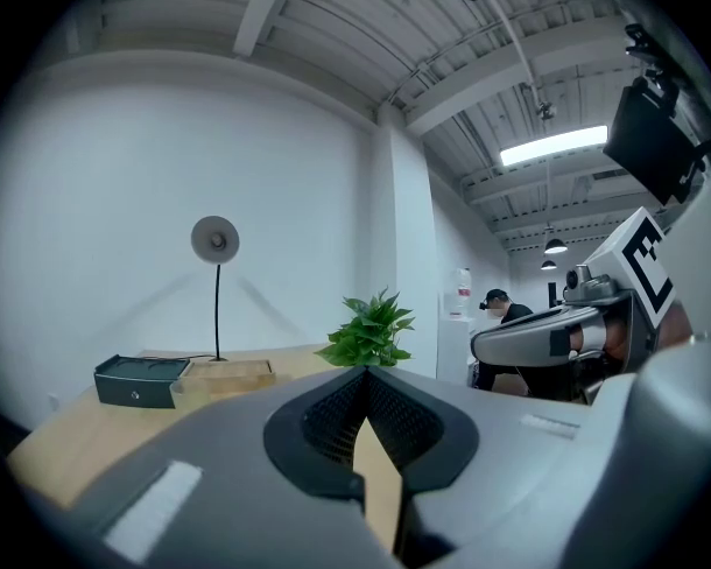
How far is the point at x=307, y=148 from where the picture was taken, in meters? 0.972 meters
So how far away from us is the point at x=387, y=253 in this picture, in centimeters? 123.1 centimeters
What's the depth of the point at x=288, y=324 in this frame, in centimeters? 93.1 centimeters
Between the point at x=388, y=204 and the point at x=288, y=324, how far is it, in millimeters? 1067 millimeters
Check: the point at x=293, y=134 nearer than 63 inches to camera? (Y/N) Y
